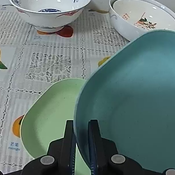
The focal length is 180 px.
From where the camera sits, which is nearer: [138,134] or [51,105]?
[138,134]

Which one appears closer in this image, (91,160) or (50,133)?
(91,160)

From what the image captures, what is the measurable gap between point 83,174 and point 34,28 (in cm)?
32.9

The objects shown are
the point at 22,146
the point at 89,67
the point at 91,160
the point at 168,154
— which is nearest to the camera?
the point at 91,160

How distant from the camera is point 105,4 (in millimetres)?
467

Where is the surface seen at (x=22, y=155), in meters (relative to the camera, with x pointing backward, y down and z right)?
(-0.221, 0.094, -0.089)

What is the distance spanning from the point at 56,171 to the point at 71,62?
0.895 feet

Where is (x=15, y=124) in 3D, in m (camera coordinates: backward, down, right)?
(-0.245, 0.056, -0.107)

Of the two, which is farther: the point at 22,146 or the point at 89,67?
the point at 89,67

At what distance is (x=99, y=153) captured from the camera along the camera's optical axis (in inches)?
3.35

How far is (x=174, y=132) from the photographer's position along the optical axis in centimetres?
13.9

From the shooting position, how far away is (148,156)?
13.0 centimetres

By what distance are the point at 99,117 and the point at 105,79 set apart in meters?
0.029

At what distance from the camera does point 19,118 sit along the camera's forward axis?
0.828 ft

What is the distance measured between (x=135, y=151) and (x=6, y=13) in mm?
445

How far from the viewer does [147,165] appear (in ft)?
0.415

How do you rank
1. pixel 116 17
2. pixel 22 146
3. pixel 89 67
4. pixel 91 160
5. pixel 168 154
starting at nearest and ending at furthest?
pixel 91 160
pixel 168 154
pixel 22 146
pixel 89 67
pixel 116 17

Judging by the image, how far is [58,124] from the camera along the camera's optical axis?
251 millimetres

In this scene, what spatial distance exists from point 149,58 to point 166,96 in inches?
1.48

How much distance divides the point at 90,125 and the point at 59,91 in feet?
0.535

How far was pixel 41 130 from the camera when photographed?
238 millimetres

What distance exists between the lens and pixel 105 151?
89 mm

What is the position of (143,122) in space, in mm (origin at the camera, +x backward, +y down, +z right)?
(-140, 29, 47)
